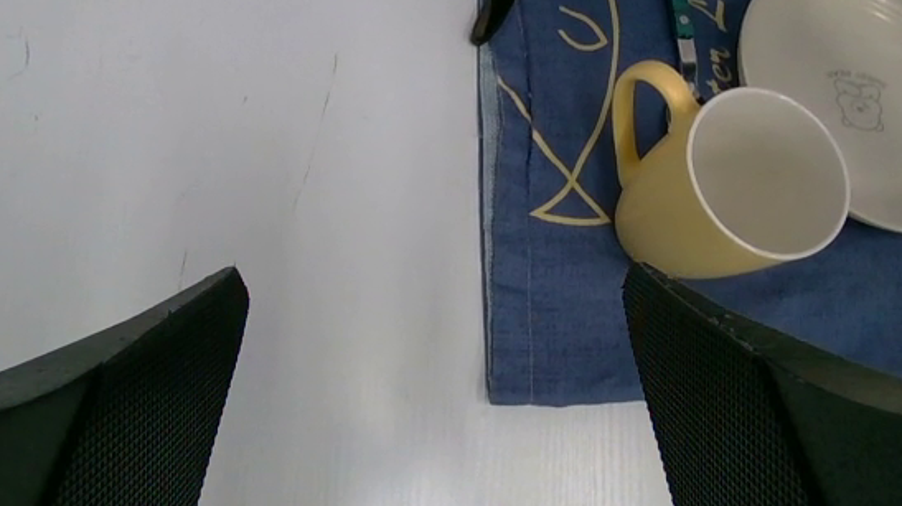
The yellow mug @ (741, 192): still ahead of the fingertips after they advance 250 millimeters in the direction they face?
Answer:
no
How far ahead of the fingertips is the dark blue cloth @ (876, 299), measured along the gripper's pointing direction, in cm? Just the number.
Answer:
11.1
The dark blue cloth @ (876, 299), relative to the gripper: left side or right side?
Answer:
right
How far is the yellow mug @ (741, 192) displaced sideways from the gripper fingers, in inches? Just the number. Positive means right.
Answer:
6.3
